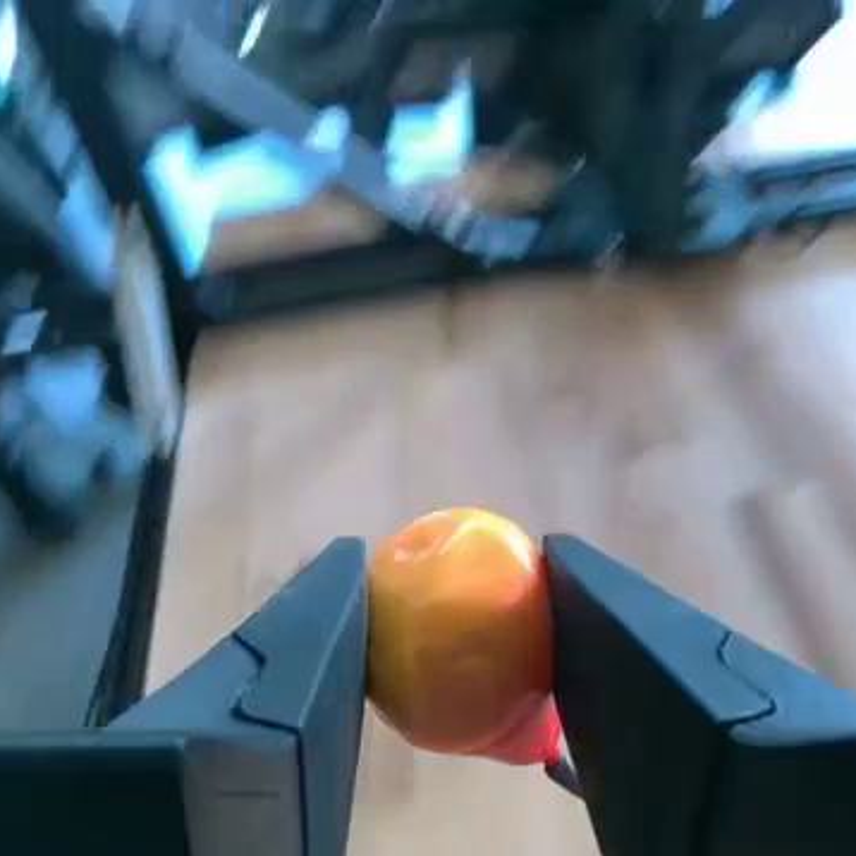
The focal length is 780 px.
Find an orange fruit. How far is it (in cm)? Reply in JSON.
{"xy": [457, 682], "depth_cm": 9.3}
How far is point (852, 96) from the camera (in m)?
0.674
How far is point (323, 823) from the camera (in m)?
0.070
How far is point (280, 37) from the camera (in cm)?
49.3
